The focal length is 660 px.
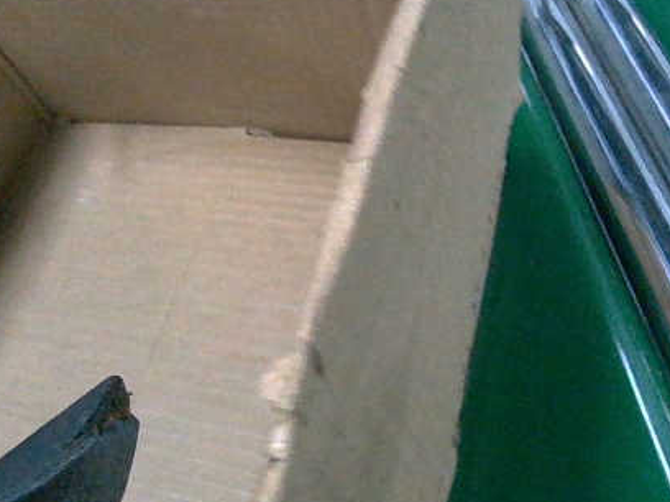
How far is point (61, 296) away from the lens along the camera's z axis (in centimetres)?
37.1

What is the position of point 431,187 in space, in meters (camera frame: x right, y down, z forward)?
(0.023, -0.015, 0.157)

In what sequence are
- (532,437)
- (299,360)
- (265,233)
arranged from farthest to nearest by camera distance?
(265,233) > (532,437) > (299,360)

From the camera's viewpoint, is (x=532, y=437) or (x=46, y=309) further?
(x=46, y=309)

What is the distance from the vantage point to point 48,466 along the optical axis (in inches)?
3.05

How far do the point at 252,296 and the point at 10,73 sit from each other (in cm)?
22.0

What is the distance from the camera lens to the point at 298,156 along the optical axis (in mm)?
383

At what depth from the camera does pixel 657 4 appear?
41.0cm

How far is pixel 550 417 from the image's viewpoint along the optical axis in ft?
0.956

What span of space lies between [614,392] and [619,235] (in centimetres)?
8.5

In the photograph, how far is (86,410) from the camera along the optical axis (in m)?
0.088

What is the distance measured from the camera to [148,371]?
33.1 cm

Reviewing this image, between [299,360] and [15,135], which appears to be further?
[15,135]

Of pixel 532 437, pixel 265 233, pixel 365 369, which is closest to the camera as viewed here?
pixel 365 369

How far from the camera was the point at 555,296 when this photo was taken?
12.69 inches

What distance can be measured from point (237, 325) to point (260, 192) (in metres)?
0.083

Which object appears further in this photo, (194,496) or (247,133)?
(247,133)

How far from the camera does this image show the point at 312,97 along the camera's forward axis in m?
0.354

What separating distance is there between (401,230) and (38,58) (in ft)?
1.122

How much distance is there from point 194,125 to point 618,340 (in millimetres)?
273

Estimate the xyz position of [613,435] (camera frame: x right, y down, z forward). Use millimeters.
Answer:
(121, 80, 282)

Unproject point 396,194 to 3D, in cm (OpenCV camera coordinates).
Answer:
(1.2, -1.1, 13.1)

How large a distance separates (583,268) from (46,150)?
0.343 metres
